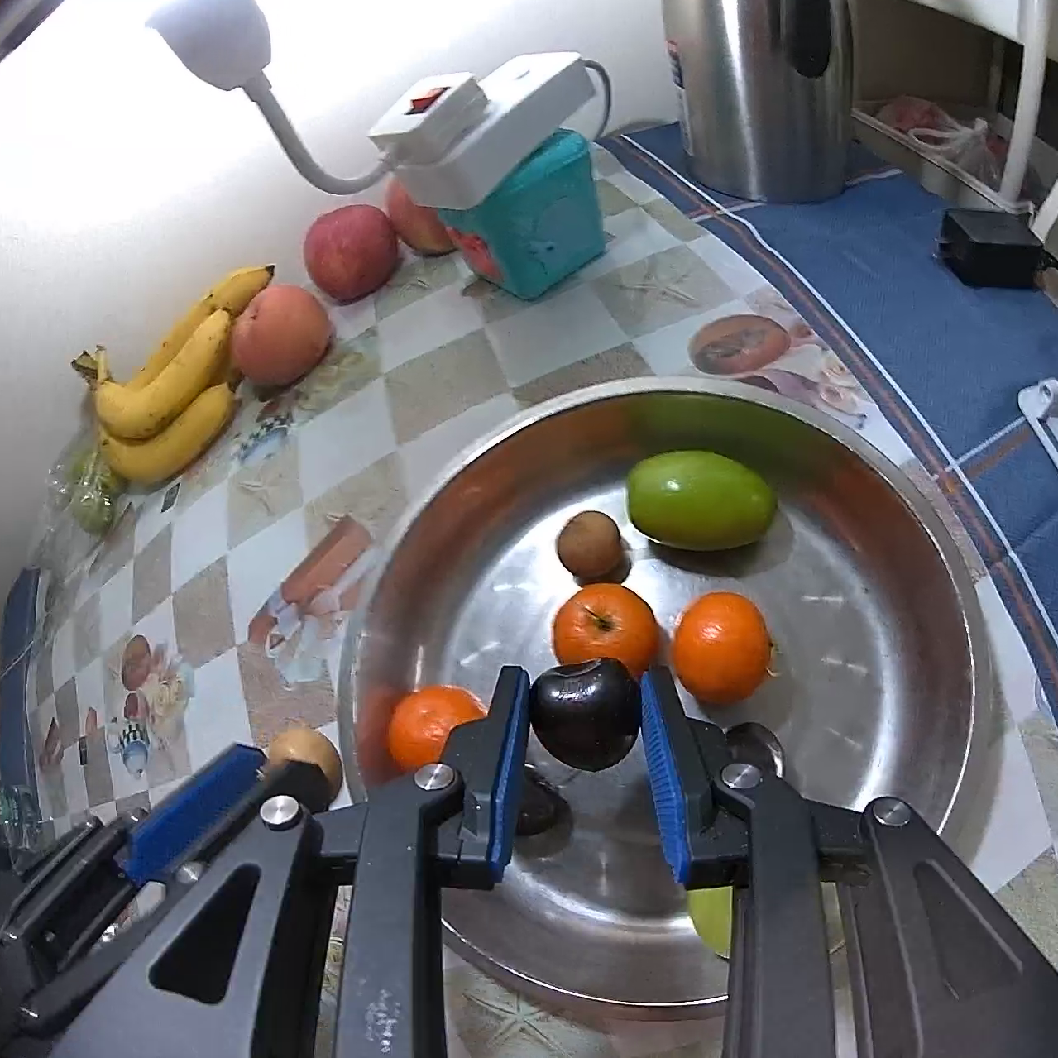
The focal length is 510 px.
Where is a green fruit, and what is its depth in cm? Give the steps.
Position in the image: (689, 500)
Opposite edges: (627, 500), (775, 500)
Size in pixels = 775 - 627 = 148 px
Actual size ≈ 5.5 cm
Depth = focal length * actual size / size in pixels = 510 * 5.5 / 148 = 19.0 cm
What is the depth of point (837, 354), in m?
0.217
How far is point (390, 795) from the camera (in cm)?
7.3
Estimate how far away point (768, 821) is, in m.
0.068
